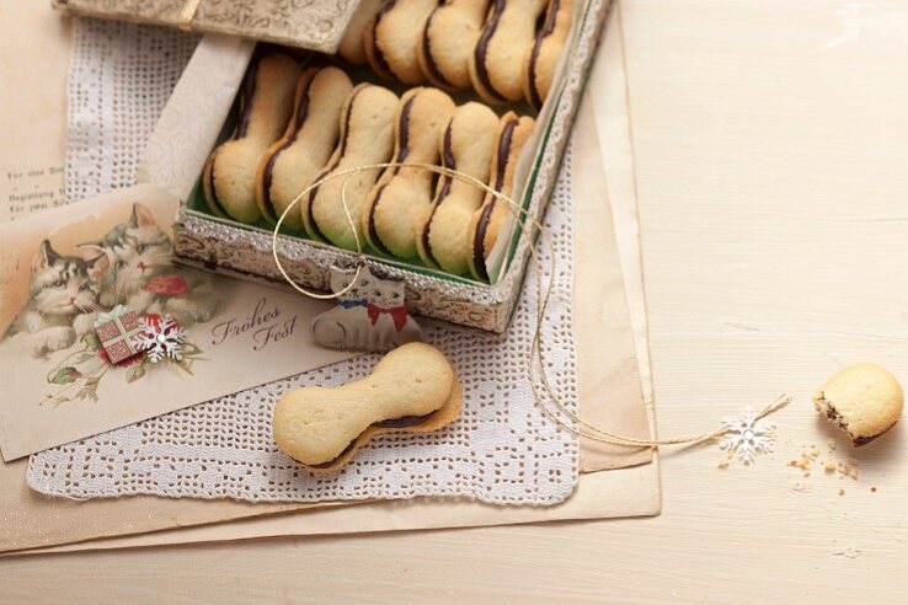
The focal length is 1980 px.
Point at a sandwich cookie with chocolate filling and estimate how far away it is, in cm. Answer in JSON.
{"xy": [367, 407], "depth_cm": 69.7}
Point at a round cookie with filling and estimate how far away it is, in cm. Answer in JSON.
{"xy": [861, 401], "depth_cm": 70.6}
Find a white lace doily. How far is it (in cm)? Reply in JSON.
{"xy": [390, 460], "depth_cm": 70.8}
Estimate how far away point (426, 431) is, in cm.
71.1
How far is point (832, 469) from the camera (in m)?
0.715
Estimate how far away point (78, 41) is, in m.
0.770
